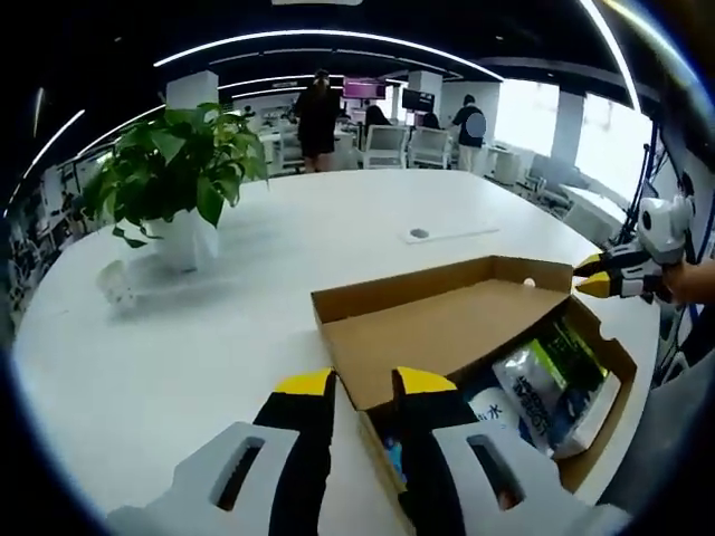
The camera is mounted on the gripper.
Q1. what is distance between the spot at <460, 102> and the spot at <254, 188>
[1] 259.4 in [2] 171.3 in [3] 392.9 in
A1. [1]

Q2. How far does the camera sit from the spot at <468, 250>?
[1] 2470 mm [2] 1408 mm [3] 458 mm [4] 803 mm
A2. [3]

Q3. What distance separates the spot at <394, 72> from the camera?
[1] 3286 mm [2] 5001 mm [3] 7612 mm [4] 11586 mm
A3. [2]

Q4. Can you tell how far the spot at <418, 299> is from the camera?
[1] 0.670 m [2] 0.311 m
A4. [2]

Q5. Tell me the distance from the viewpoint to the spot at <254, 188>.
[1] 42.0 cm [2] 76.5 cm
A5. [2]

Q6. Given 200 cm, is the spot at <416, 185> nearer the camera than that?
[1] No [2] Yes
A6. [2]

